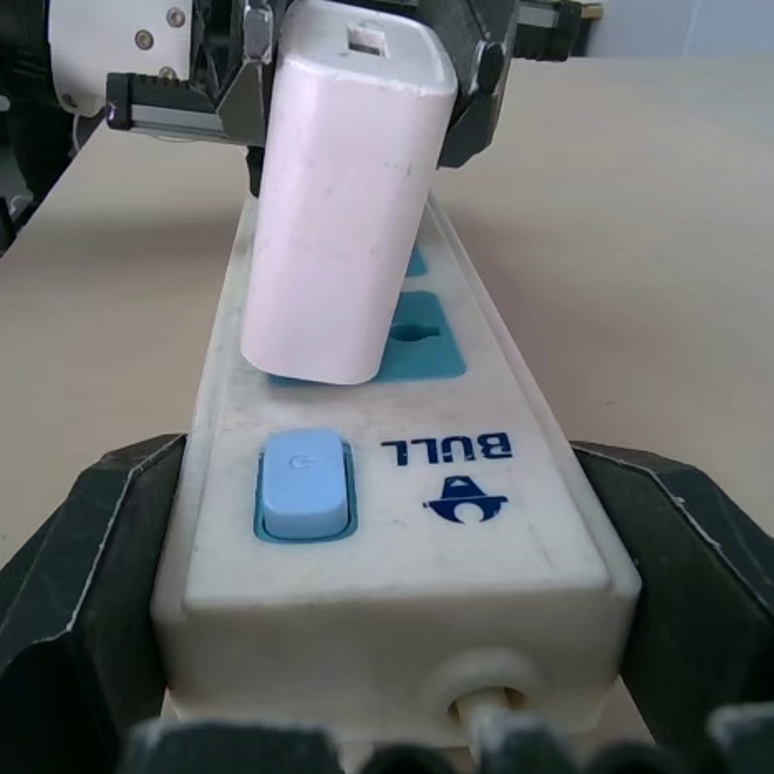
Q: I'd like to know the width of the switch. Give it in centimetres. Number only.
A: 1
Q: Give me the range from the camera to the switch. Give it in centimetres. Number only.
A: 8
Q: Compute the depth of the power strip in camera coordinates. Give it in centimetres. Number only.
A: 7
